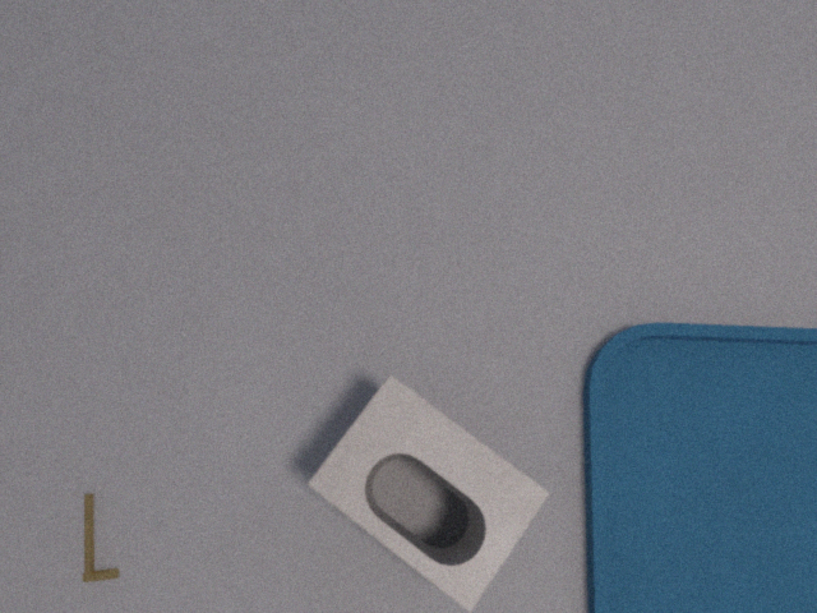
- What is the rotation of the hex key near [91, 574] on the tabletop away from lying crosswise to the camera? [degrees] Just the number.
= 83
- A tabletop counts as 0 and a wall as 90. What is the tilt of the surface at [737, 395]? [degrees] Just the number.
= 0
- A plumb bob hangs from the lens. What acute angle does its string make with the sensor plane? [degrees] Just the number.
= 76
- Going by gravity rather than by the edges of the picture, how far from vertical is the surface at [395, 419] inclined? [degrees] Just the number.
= 90
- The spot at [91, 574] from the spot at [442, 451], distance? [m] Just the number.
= 0.153
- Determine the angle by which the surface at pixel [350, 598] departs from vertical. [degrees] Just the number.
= 90
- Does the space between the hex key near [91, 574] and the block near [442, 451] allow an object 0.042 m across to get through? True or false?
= true
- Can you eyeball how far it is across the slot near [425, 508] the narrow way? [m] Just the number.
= 0.023
